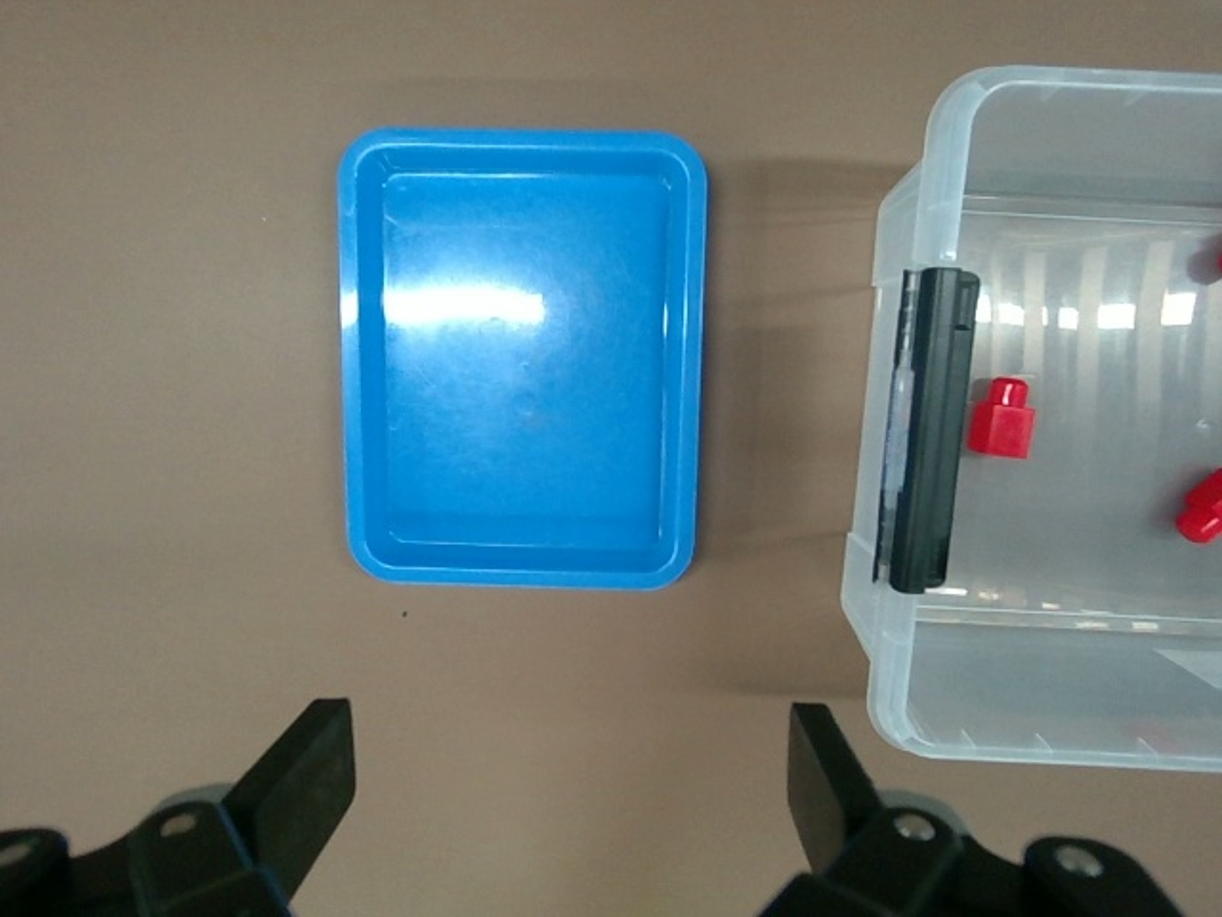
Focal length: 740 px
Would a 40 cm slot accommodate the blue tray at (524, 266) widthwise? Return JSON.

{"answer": true}

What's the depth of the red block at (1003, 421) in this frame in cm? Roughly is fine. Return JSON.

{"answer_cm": 54}

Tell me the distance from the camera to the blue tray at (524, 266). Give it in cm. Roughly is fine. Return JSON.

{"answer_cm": 56}

